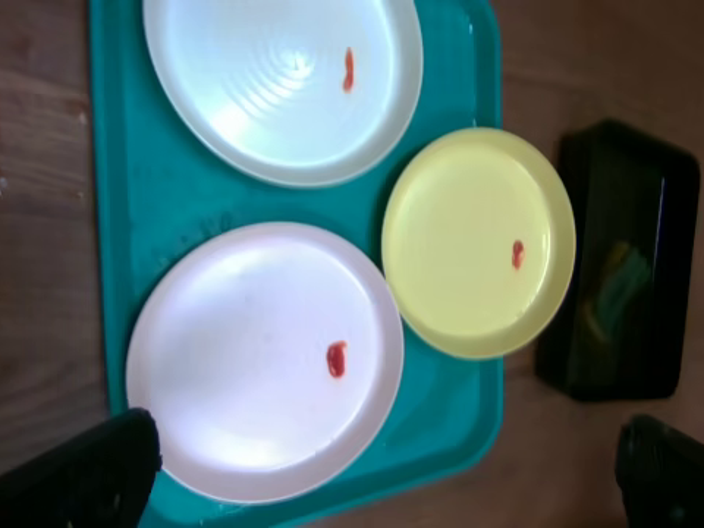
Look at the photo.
<question>Identify whether the tray at (x=122, y=175) is left or right of the gripper in the image. Tell me briefly.</question>
<answer>I'd say left.</answer>
<question>What's the forward offset of the tray at (x=122, y=175) from the fingertips along the tool axis? Tell me briefly.</question>
<answer>Approximately 8.1 inches.</answer>
